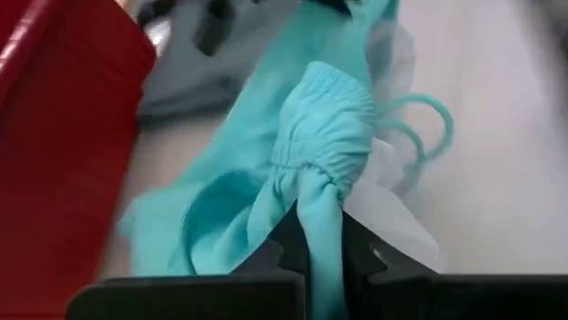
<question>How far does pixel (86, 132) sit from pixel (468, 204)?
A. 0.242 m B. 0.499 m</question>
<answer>B. 0.499 m</answer>
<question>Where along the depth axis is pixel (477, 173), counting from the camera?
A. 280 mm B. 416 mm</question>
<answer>A. 280 mm</answer>
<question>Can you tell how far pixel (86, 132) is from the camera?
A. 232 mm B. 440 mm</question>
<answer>B. 440 mm</answer>
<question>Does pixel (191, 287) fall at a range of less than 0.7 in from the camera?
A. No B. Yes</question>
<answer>A. No</answer>
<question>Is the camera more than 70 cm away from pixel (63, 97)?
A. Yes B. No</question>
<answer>B. No</answer>
